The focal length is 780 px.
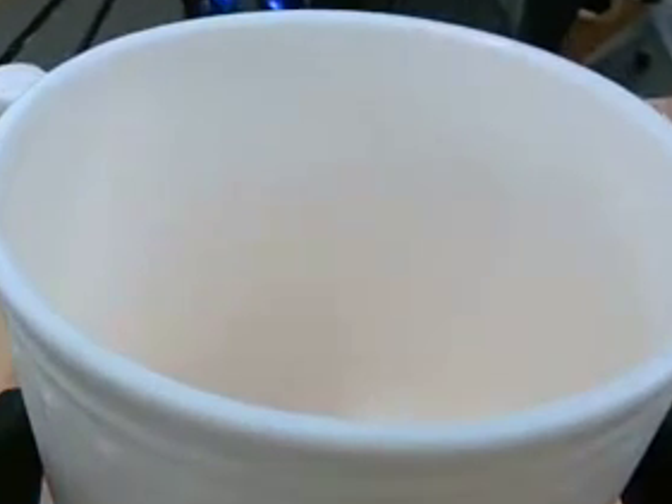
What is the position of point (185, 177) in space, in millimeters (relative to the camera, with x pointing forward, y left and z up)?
(123, 24, 12)

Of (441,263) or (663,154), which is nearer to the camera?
(663,154)

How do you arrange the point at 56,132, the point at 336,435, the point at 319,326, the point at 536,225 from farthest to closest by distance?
the point at 319,326
the point at 536,225
the point at 56,132
the point at 336,435

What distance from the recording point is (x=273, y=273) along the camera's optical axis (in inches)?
5.43

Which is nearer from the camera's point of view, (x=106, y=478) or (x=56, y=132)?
(x=106, y=478)

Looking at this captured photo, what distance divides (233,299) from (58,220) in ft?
0.14

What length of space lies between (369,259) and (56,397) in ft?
0.24

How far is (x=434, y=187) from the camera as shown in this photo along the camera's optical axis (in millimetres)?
130

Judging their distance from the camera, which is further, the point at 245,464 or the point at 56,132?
the point at 56,132

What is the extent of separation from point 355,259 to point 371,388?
25 mm

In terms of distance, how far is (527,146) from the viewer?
0.394 feet

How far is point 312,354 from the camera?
0.475 ft

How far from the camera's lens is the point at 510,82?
120 millimetres

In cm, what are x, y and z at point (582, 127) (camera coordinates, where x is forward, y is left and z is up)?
(11.3, -3.4, 1.7)

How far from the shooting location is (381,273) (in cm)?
13.9

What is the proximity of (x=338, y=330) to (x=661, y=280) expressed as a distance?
0.201 ft

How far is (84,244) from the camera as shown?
10.9 cm

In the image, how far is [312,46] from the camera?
124 millimetres

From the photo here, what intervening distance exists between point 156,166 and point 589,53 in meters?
2.06

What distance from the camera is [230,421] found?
63 millimetres

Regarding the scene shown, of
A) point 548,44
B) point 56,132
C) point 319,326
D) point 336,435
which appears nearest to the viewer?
point 336,435

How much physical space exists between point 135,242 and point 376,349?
5.0 centimetres

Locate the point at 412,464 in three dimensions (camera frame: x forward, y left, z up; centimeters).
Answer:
(6.4, -0.6, -1.8)
